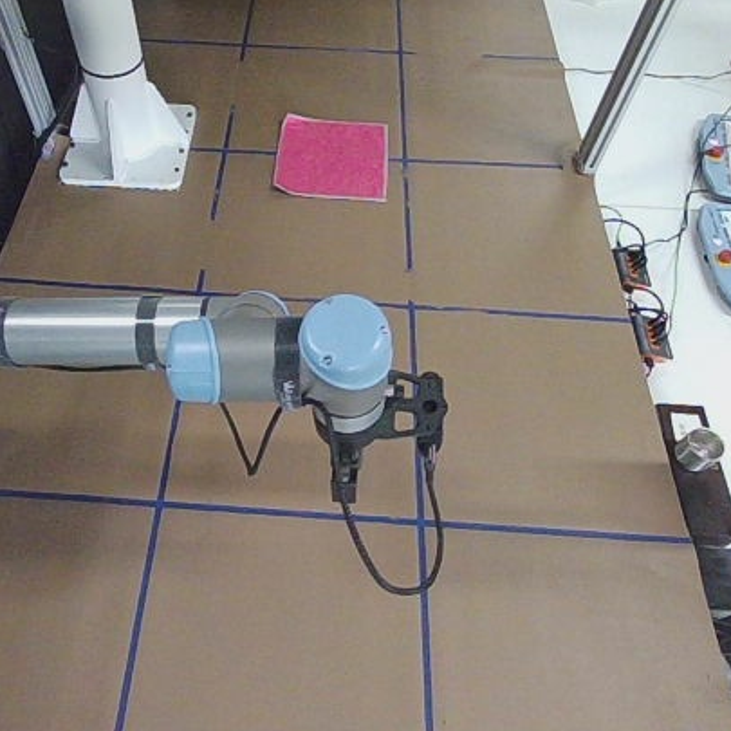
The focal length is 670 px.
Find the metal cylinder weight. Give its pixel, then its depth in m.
(697, 450), 1.081 m
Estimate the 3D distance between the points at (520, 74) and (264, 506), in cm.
123.9
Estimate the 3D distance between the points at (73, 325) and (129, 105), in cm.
76.4
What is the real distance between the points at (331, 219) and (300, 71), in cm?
50.6
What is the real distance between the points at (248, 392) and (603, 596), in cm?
68.8
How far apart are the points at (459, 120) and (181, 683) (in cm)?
127.8
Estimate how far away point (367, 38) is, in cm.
172.8
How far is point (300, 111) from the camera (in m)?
1.556
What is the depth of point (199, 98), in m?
1.578
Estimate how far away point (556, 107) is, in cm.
157.4
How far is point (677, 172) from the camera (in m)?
1.593
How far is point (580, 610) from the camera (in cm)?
93.3
